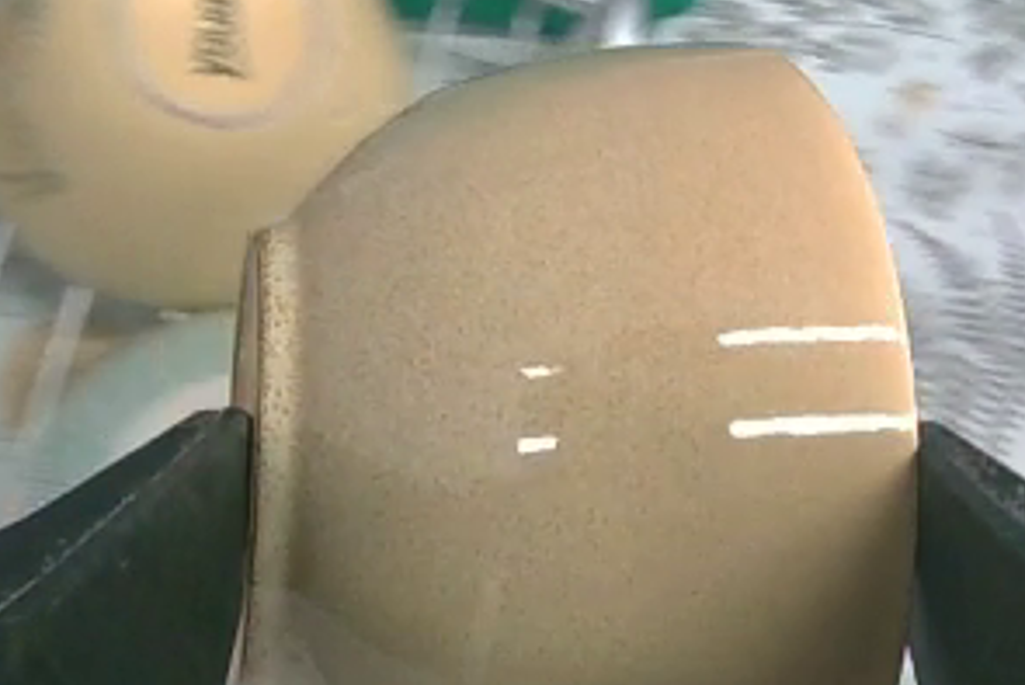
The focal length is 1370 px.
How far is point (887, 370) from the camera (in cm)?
13.4
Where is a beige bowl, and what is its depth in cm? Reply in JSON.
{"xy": [575, 349], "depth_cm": 13.1}
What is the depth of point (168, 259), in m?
0.324
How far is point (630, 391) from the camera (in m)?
0.130
